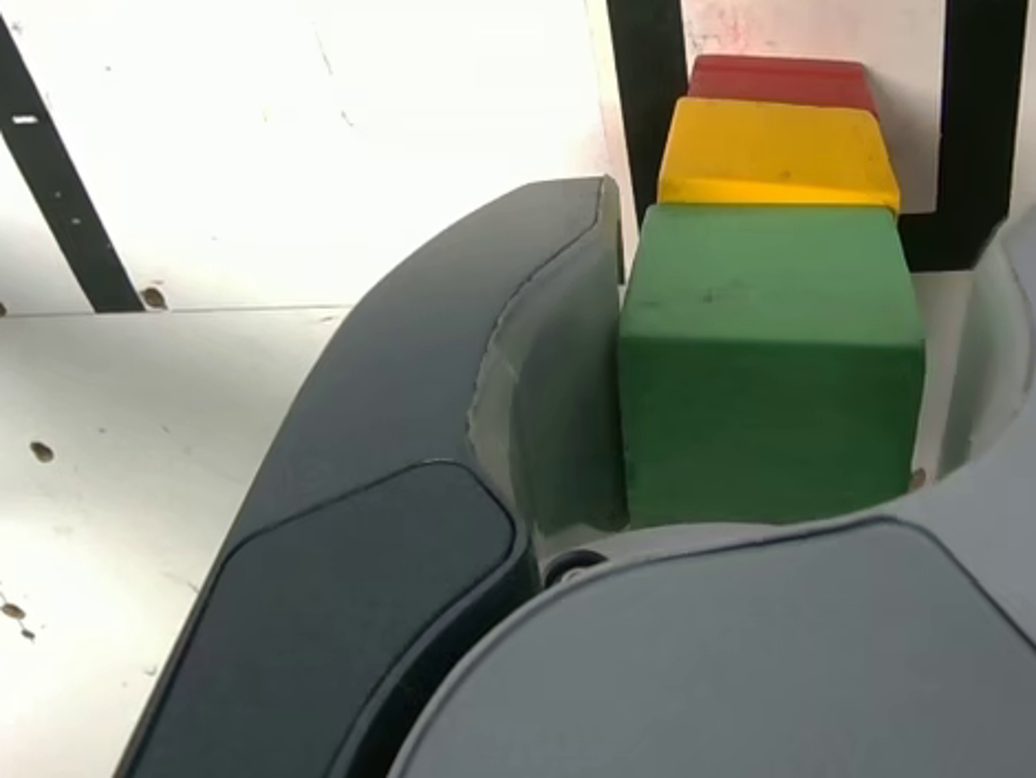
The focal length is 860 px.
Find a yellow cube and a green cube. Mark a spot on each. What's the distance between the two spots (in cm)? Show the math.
Yellow cube: pixel (735, 153), depth ~ 15.2 cm
Green cube: pixel (803, 408), depth ~ 11.3 cm
Gap in the image plane ~ 3.9 cm
Depth gap = 15.2 - 11.3 = 3.9 cm
Straight-line distance = sqrt(gap in the image plane**2 + depth gap**2) = sqrt(3.9**2 + 3.9**2) = 5.5 cm
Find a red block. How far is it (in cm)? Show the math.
Pixel: (814, 82)
Edge pixels: (692, 71), (870, 89)
Size in pixels = sqrt((870 - 692)**2 + (89 - 71)**2) = 179 px
True size ~ 4.0 cm
Depth = focal length * true size / size in pixels = 860 * 4.0 / 179 = 19.2 cm
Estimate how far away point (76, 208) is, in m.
0.268
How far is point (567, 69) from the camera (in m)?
0.222
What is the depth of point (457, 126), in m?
0.234
